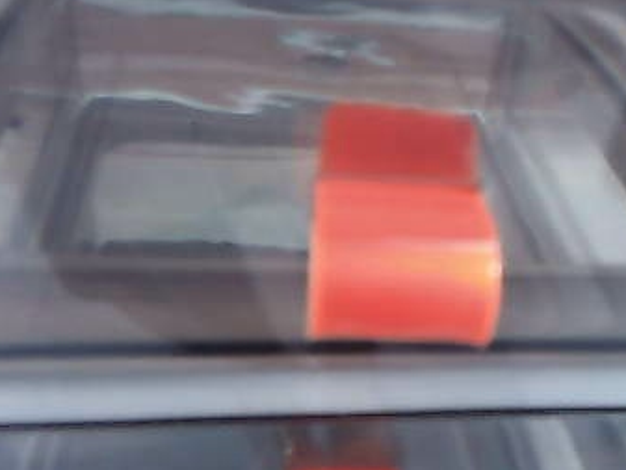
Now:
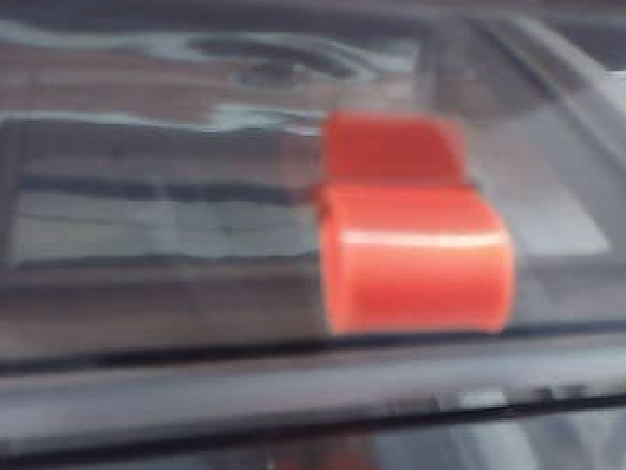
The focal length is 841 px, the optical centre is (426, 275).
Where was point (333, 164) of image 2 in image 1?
moved
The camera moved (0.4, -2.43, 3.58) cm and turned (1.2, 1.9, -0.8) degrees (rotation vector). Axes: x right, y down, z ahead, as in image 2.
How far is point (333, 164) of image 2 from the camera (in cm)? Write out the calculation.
Match in image 1: it moved, so can't triangulate
Depth ≈ 7.7 cm
